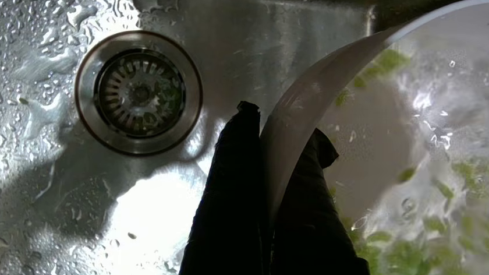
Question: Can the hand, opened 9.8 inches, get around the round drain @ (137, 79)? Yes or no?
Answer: yes

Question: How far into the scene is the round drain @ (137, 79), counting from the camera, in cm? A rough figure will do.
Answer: Roughly 35 centimetres from the viewpoint.

